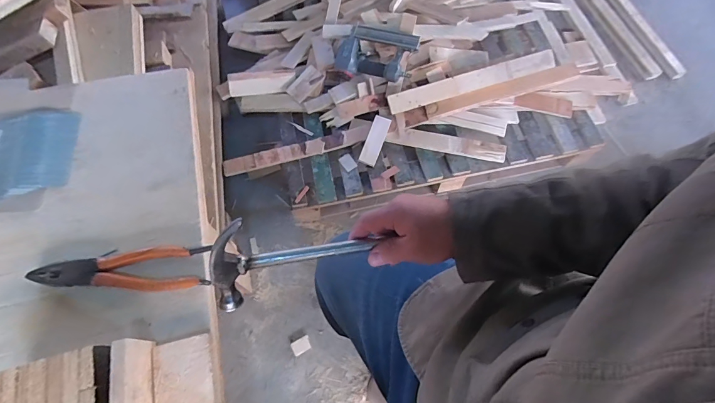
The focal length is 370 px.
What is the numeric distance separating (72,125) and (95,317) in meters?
0.265

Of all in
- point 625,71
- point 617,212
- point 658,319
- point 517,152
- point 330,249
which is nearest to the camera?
point 658,319

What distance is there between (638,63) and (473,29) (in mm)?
724

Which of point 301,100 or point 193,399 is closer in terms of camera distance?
point 193,399

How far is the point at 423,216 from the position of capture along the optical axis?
1.250 feet

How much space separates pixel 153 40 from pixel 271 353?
944mm

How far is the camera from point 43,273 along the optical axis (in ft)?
1.365

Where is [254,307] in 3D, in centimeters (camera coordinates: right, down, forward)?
(-28.7, 29.6, 102.4)

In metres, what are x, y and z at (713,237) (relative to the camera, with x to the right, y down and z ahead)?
(0.193, 0.020, 0.200)

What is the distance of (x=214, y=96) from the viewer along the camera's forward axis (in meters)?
1.110

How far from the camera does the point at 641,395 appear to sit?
0.180 m

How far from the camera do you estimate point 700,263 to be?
0.652 ft

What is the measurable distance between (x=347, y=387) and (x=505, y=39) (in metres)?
1.205

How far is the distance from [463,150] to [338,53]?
1.505 ft

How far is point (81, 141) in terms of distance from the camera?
1.603 ft

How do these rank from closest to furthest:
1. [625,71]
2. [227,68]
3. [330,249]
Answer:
[330,249] → [227,68] → [625,71]

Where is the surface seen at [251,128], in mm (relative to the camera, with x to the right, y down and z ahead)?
(-357, -243, 1234)

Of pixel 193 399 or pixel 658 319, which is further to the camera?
pixel 193 399

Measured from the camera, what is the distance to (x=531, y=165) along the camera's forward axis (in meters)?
1.132

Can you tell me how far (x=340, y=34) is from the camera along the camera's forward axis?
1.088 metres

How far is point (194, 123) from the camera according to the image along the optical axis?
52.9 cm

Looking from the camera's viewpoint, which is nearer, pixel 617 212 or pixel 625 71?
pixel 617 212

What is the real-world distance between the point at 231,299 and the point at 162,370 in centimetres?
9.6
